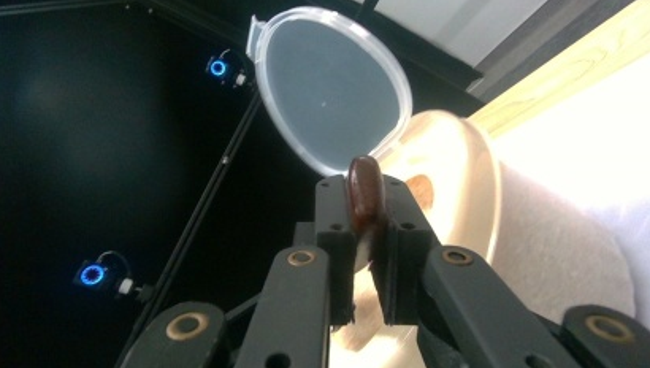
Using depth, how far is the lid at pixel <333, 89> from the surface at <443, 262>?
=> The lid at pixel <333, 89> and the surface at <443, 262> sit about 0.203 metres from each other.
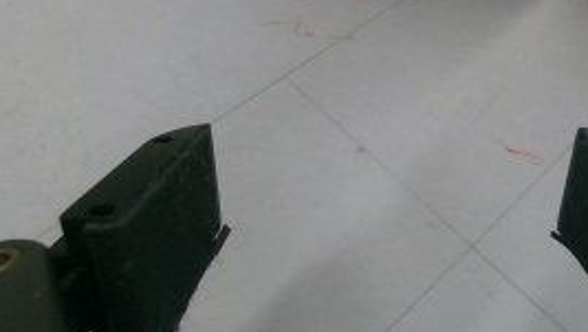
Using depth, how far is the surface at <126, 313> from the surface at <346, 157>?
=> The surface at <126, 313> and the surface at <346, 157> sit about 0.102 metres from each other.
